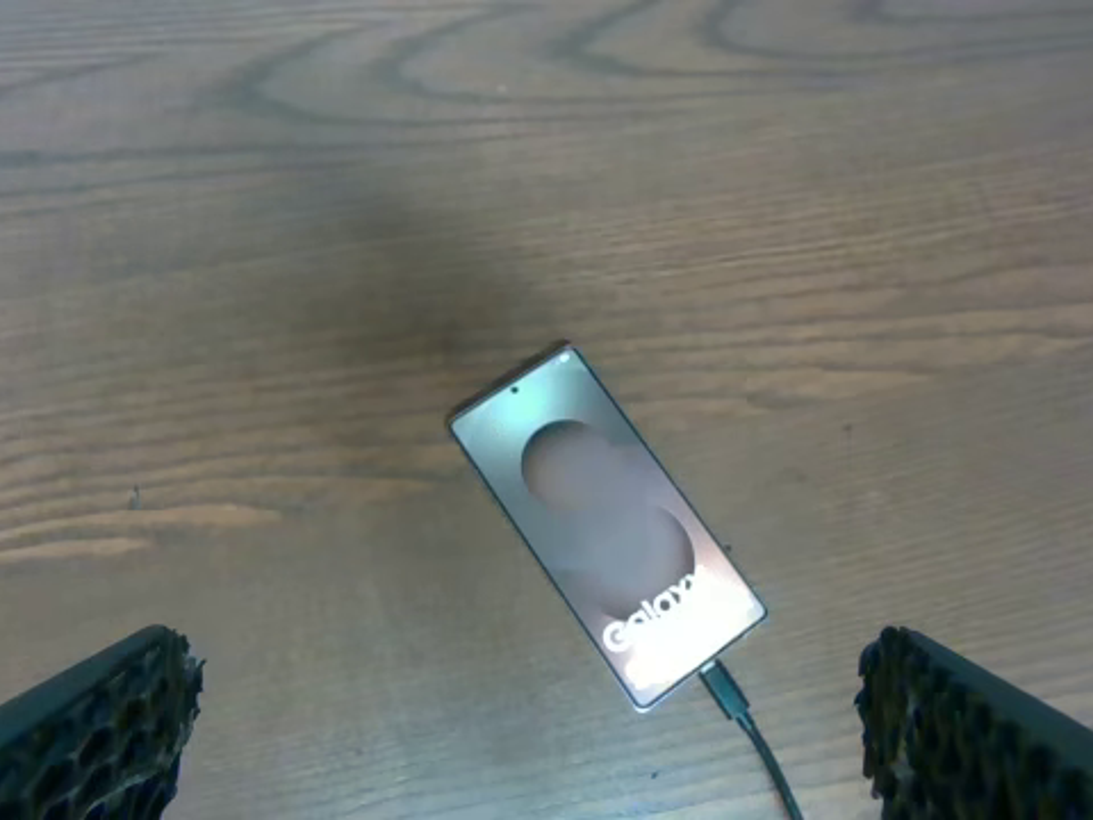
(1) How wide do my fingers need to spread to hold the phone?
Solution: 7.3cm wide.
